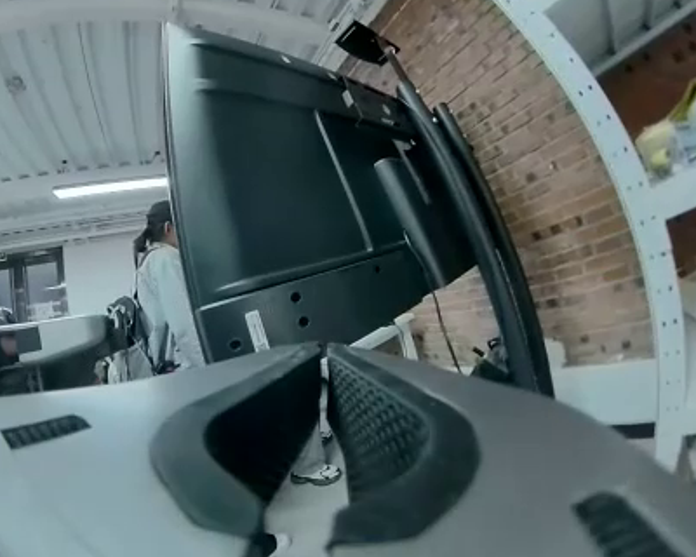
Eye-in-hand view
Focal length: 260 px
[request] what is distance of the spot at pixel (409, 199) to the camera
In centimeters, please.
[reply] 53.0 cm
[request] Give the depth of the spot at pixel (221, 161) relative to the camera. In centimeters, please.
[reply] 31.9 cm
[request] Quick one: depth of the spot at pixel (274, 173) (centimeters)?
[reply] 37.0 cm
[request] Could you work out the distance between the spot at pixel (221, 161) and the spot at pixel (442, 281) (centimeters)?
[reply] 46.2 cm
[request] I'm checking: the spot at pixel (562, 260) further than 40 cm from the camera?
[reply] yes
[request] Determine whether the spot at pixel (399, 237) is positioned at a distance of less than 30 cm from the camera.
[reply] no
